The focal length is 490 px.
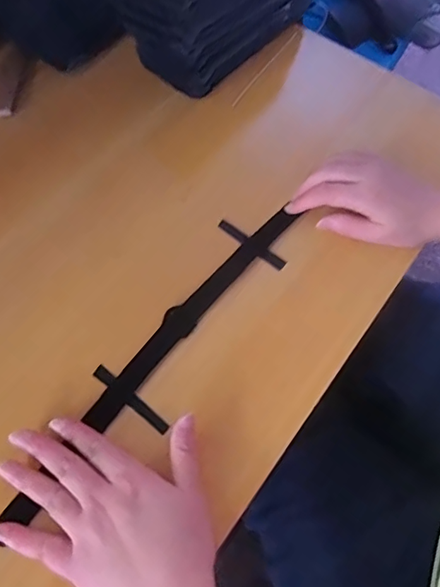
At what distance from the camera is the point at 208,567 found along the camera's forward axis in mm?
317

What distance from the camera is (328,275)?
426mm

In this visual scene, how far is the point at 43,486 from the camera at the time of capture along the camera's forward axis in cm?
34.9

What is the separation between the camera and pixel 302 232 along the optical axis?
437 mm

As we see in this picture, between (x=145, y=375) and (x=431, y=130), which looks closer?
(x=145, y=375)

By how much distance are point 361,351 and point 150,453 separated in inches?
8.02

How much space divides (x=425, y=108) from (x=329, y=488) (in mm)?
419

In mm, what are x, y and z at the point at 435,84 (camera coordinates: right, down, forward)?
(589, -569, 1249)

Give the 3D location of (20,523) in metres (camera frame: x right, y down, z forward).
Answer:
(-0.130, 0.150, 0.350)

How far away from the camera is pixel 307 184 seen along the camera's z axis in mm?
429

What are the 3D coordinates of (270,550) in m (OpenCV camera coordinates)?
(0.045, 0.219, 0.443)

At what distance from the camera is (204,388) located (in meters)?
0.381

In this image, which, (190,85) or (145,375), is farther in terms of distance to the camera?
(190,85)

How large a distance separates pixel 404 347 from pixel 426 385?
37mm

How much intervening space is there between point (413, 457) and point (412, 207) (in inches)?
8.47

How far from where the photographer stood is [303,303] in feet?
1.370

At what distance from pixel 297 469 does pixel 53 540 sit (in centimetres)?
19.4

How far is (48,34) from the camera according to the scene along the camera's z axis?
510 millimetres

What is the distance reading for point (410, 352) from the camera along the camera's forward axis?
1.455ft

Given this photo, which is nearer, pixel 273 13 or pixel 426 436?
pixel 426 436

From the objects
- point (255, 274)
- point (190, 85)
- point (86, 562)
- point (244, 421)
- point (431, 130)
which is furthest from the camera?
point (431, 130)

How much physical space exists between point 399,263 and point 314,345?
0.112 metres

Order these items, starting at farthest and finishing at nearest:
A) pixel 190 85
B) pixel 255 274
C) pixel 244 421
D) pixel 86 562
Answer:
1. pixel 190 85
2. pixel 255 274
3. pixel 244 421
4. pixel 86 562
